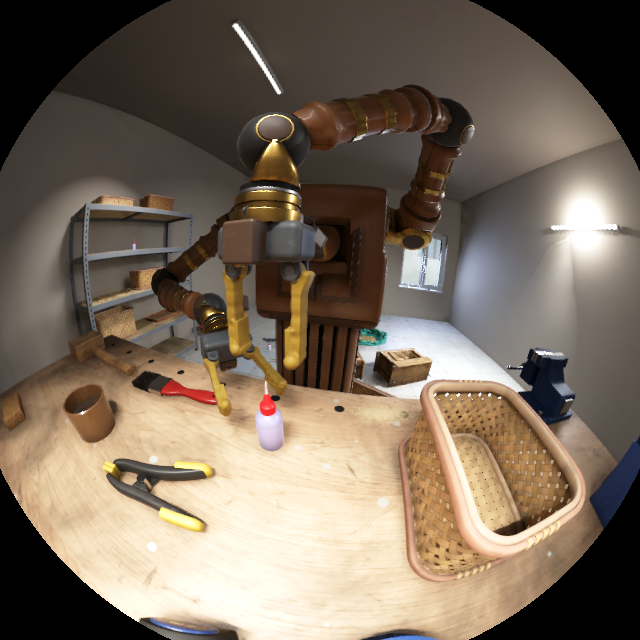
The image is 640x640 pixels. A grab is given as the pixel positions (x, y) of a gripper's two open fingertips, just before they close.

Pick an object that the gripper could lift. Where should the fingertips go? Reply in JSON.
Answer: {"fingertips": [[149, 518], [165, 464]]}

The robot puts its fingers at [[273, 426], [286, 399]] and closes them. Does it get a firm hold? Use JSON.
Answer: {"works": false, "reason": "slips"}

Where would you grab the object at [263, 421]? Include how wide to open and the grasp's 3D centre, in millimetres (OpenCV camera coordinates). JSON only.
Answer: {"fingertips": [[242, 411], [293, 413]], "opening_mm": 65, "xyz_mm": [-65, 116, 244]}

